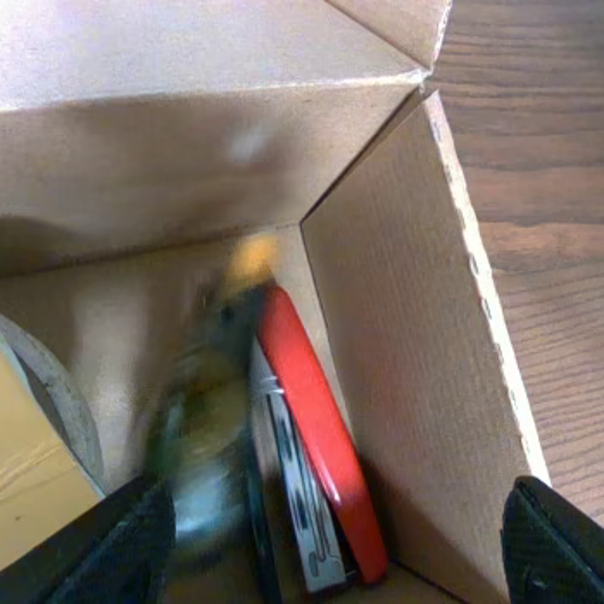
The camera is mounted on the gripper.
Is the arm lined up on the box seen at (61, 140), give or take 5 centimeters?
no
Quick check: fingertips to the box seen at (61, 140), along the approach axis, how far (cm)? Reply in plain English.
In the gripper's forward direction, the gap from the tips to the box seen at (61, 140) measures 3.8 centimeters.
